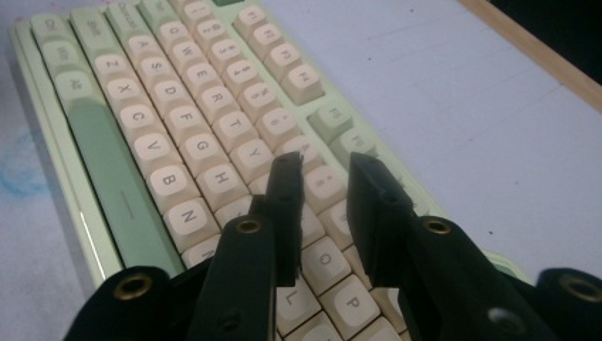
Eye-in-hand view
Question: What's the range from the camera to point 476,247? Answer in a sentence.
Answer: It's 6.4 cm away.

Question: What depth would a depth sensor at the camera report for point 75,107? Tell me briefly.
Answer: Around 14.1 cm.

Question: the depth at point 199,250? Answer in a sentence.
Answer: It's 11.6 cm away.

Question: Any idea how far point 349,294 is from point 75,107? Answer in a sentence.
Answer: They're about 14.6 cm apart.

